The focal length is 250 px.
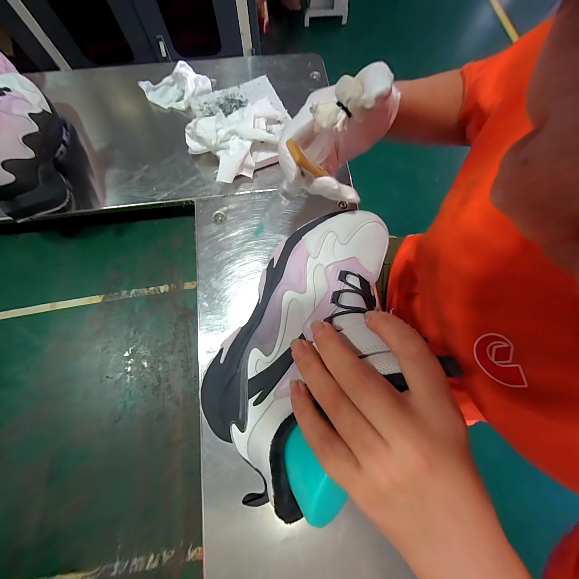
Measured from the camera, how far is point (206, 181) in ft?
1.22

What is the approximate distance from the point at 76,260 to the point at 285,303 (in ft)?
1.17

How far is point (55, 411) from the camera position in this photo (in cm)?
31.2

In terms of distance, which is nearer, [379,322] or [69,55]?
[379,322]

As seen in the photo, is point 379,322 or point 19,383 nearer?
point 379,322

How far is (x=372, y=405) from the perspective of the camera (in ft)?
0.43

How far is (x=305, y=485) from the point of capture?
5.70 inches

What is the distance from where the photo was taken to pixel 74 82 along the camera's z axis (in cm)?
44.1

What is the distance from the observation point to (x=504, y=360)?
0.19 meters

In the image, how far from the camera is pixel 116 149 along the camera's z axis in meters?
0.39

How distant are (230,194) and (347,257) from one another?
219 millimetres

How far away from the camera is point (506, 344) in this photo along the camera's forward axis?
191 mm

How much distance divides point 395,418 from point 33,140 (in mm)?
514

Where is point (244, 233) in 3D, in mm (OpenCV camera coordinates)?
(-63, -78, 343)

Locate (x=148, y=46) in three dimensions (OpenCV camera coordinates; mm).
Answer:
(-674, -1165, 1177)

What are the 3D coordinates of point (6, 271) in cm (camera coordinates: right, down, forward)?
(-42.1, -2.6, 36.6)

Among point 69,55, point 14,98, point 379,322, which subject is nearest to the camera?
point 379,322

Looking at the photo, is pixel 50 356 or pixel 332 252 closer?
pixel 332 252

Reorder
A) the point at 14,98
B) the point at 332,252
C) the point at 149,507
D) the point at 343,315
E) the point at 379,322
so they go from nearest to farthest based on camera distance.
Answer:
the point at 379,322
the point at 343,315
the point at 332,252
the point at 149,507
the point at 14,98

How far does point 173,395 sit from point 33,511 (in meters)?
0.19

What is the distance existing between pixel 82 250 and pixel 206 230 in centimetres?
20.2

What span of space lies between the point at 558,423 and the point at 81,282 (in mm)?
529

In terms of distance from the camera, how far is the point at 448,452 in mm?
124
